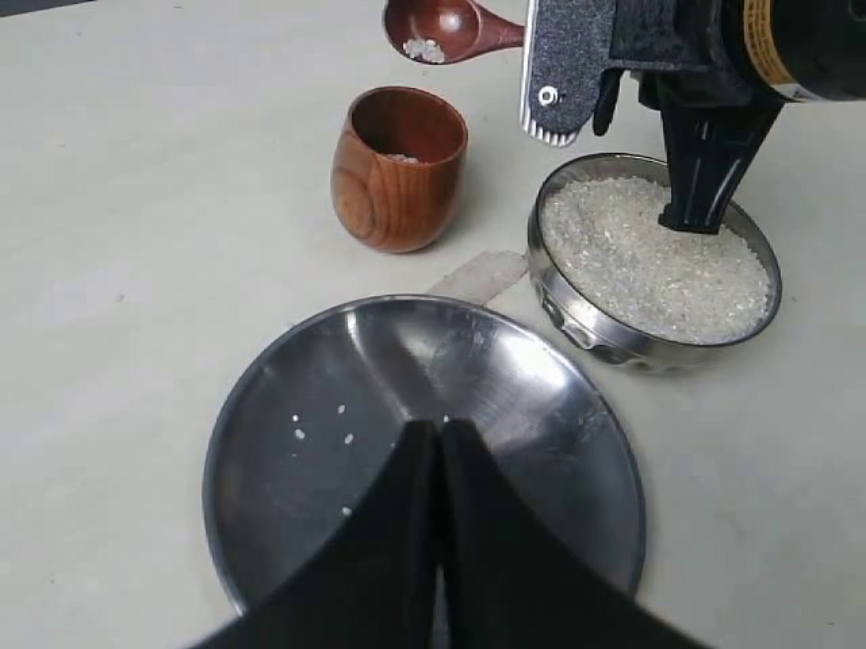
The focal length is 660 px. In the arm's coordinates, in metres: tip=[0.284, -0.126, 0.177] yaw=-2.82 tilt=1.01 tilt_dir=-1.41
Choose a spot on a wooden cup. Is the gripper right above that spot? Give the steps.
Wooden cup: at (399, 168)
Going straight down, the gripper lands at: (317, 644)
Offset right in the picture ≈ 0.012 m
Offset up in the picture ≈ 0.207 m
Picture right, in the arm's axes = (cos(yaw), sin(yaw)) = (cos(-2.82), sin(-2.82)) = (-0.949, -0.316)
Picture up, in the arm's axes = (-sin(yaw), cos(yaw)) = (0.316, -0.949)
Move = offset right · picture right + offset up · picture up = 0.012 · (-0.949, -0.316) + 0.207 · (0.316, -0.949) = (0.054, -0.200) m
Goal = tip + move = (0.284, -0.126) + (0.054, -0.200) = (0.338, -0.326) m
Distance to move = √(0.054² + (-0.200)²) = 0.207 m
Lined up (within 0.02 m)? 0.207 ≥ 0.02, so no
